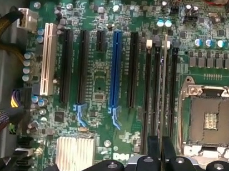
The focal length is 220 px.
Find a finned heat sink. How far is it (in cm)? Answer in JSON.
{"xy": [74, 154], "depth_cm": 25.6}
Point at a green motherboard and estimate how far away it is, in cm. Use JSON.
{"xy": [98, 85], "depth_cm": 26.8}
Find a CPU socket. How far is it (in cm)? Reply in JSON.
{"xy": [209, 119], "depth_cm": 25.8}
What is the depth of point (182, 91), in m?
0.26
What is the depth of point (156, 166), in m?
0.10
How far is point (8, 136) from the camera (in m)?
0.26
